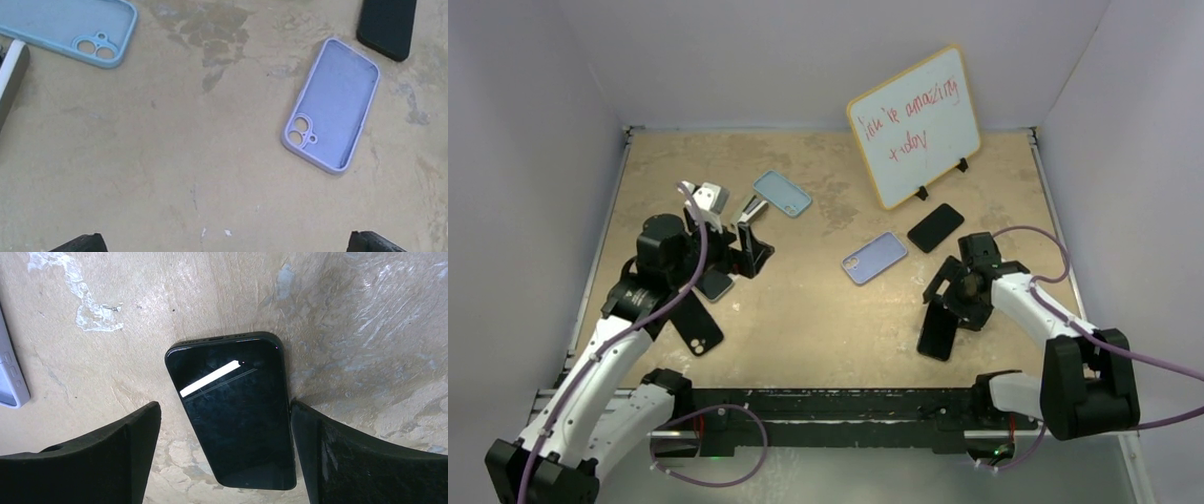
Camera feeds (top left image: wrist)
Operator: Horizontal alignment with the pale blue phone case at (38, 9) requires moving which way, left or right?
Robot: It's left for the pale blue phone case at (38, 9).
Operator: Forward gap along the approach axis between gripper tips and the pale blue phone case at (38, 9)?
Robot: 28.6 centimeters ahead.
